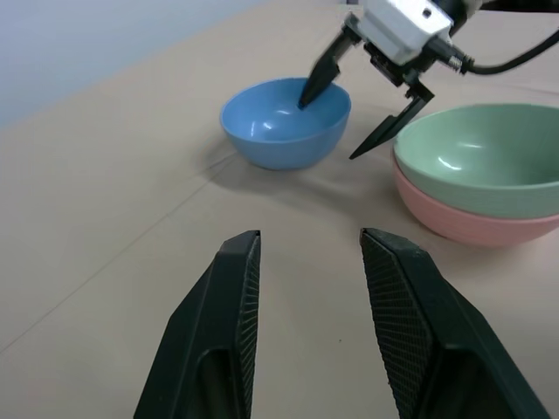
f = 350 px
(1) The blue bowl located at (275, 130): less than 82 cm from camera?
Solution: yes
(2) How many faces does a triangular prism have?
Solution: A triangular prism has five faces.
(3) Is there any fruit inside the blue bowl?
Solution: No, there's no fruit visible in the blue bowl.
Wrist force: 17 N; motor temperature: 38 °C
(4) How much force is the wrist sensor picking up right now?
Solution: 17 N
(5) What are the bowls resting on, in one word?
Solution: Table
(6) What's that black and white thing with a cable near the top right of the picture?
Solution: Another robot gripper
